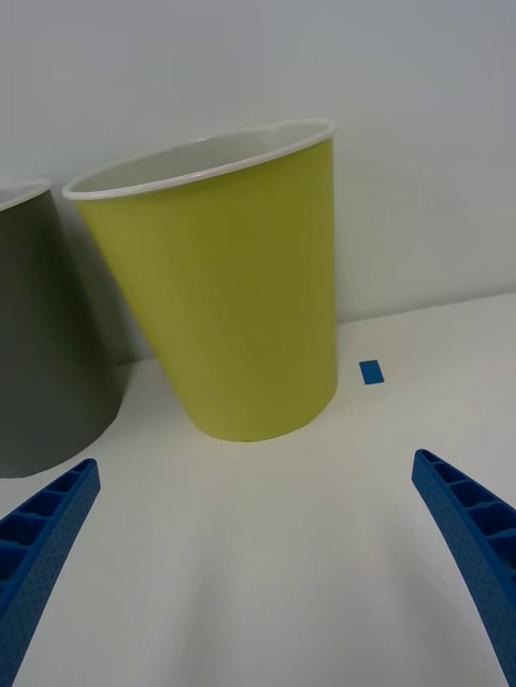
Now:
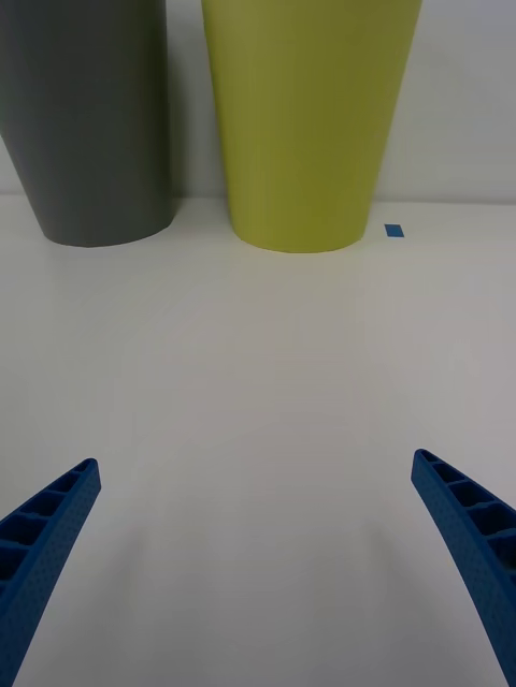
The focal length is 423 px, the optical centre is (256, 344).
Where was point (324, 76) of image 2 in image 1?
[233, 279]
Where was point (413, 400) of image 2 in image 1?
out of view
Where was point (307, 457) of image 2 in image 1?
out of view
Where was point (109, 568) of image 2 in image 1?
out of view
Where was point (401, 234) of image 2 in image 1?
[379, 376]
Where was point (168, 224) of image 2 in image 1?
[116, 414]
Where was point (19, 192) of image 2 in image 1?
out of view
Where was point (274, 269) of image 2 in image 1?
[236, 480]
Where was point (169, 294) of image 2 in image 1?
[110, 557]
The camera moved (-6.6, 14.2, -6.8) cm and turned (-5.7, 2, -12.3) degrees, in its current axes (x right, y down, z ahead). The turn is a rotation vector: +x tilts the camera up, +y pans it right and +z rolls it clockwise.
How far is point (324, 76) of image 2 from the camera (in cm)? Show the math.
Match in image 1: (233, 279)
Lens distortion: small
Corrected for the turn = (233, 279) rotated by (5.7, -2, 12.3) degrees = (237, 230)
Parallax in y = 230 - 76 = 154 px
Pixels from centre = 230 - 344 = -114 px
Depth = (focal length * move down - pixels from centre * move ahead) / parallax = (423 * 14.2 - (-114) * (-6.8)) / 154 = (6006.6 - 775.2) / 154 = 5231.4 / 154 = 34.0 cm
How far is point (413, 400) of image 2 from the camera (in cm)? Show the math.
Match in image 1: out of view, so can't triangulate
Depth by eye: about 27.0 cm
